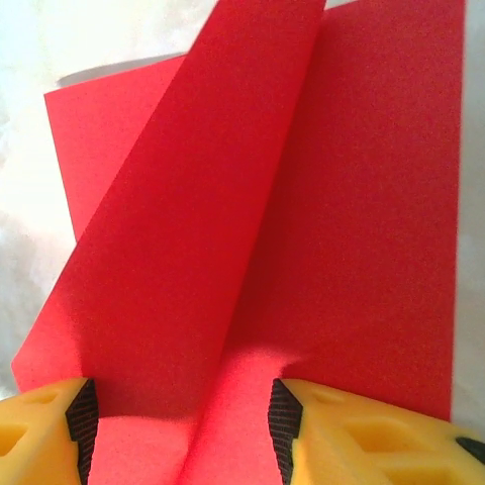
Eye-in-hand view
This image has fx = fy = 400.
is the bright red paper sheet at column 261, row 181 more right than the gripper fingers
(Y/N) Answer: Y
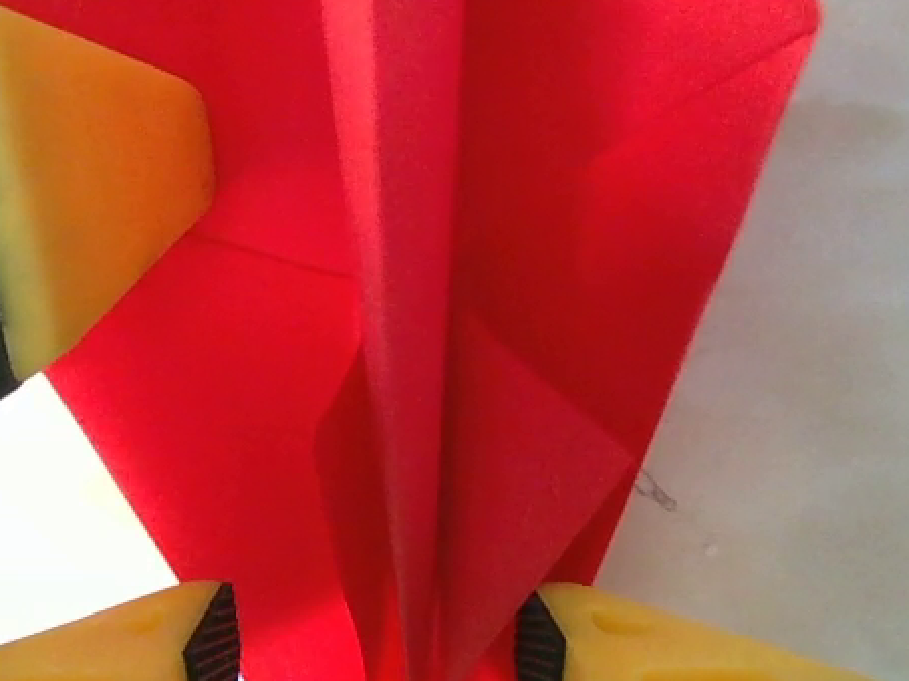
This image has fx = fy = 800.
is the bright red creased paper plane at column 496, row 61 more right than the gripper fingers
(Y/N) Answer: Y
